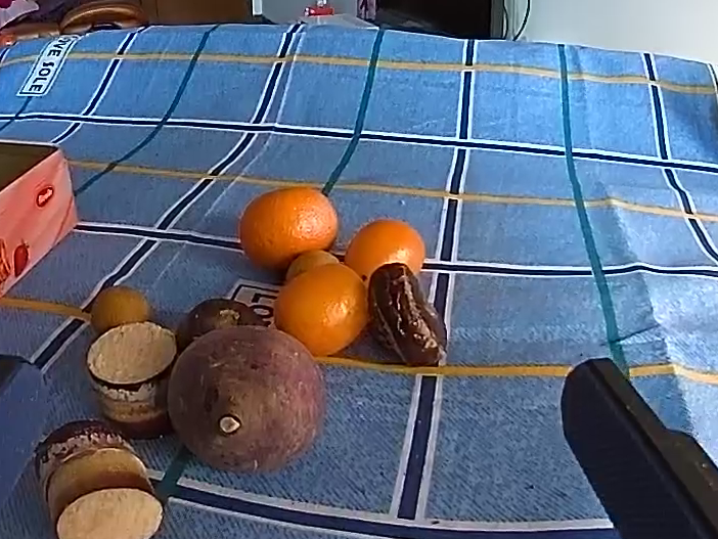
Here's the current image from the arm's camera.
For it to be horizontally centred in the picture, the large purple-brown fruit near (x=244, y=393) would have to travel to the right.
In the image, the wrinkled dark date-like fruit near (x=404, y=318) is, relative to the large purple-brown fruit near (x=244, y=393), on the right.
